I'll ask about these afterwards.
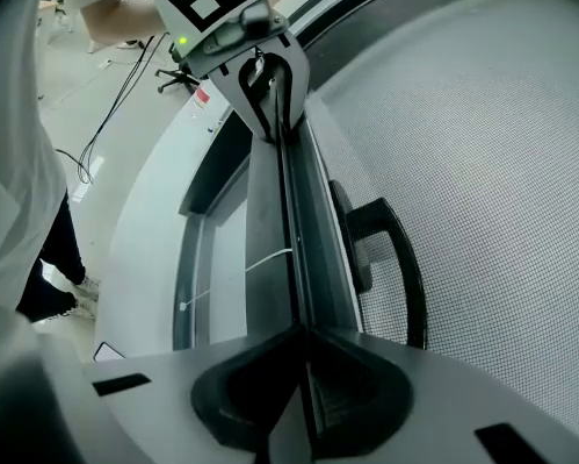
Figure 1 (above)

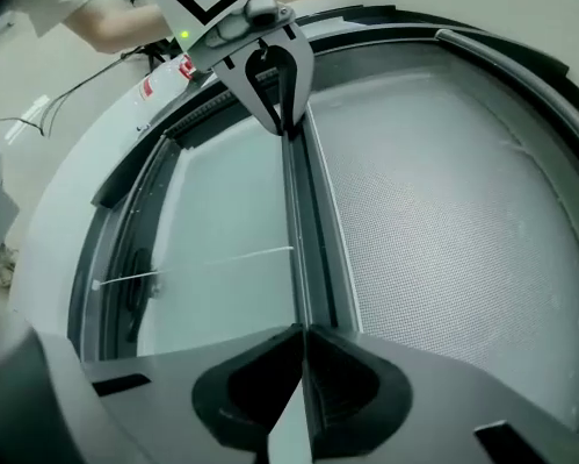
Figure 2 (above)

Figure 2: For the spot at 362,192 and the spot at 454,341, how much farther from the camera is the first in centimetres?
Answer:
10.1 centimetres
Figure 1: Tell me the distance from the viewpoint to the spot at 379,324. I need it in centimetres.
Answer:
13.9 centimetres
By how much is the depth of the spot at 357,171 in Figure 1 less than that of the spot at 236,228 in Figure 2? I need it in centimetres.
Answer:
5.9 centimetres
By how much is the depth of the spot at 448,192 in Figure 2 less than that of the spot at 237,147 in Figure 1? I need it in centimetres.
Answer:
33.1 centimetres
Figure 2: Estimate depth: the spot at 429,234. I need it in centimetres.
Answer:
15.6 centimetres
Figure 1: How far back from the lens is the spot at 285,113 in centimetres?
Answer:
18.1 centimetres
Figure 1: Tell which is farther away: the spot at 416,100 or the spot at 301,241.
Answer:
The spot at 416,100
